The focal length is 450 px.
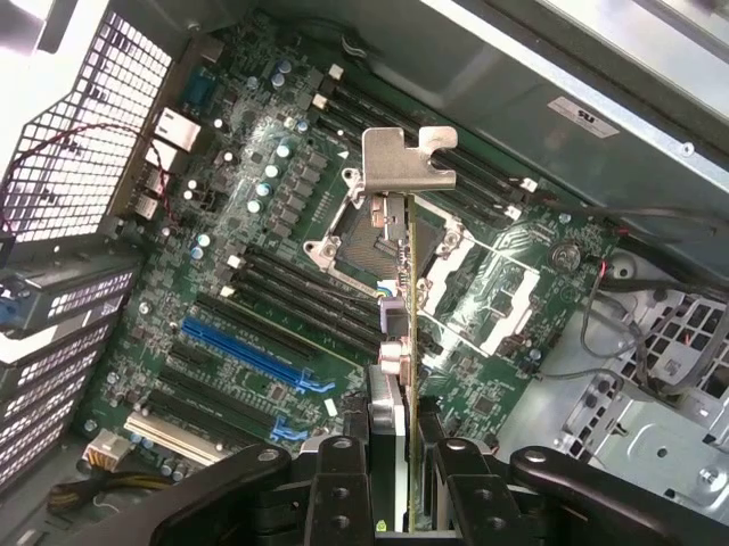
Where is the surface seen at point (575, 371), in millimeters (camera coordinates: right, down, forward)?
(161, 70, 338)

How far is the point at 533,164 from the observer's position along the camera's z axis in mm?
298

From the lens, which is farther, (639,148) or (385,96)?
(385,96)

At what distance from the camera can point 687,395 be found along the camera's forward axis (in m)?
0.278

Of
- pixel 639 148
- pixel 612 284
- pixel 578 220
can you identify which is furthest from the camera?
pixel 612 284

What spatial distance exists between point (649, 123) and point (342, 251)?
194mm

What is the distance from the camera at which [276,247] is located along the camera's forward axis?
1.012 ft

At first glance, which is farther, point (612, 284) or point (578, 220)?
point (612, 284)

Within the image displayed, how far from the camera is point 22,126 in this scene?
15.0cm

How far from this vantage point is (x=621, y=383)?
276mm

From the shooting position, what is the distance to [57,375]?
0.864 feet

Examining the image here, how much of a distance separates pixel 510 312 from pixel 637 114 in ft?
0.466

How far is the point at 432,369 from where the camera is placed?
319mm

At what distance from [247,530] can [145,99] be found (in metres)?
0.235

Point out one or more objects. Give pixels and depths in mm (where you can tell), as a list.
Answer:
- gpu [412,284]
- CPU socket [365,233]: 307 mm

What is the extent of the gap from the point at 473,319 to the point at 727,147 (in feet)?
0.613

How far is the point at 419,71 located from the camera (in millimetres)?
250

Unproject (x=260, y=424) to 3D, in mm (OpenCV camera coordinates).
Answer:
(-76, 108, 329)
